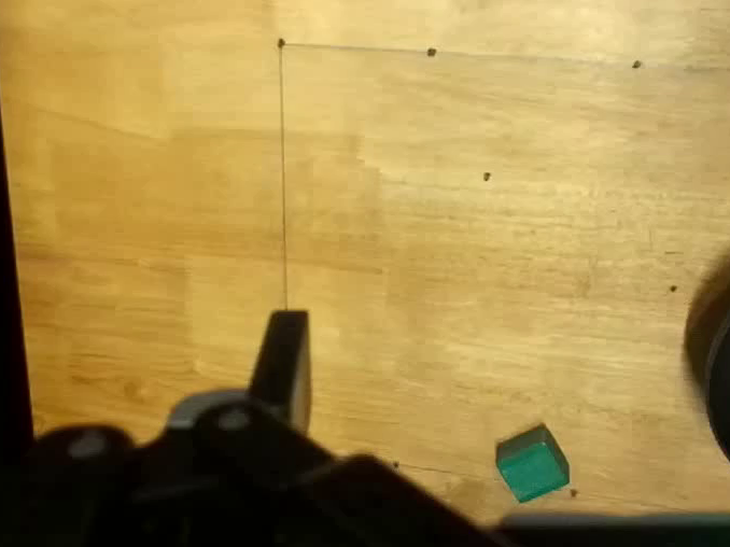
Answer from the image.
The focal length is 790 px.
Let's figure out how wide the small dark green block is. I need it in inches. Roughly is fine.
2
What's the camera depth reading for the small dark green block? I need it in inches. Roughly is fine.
25
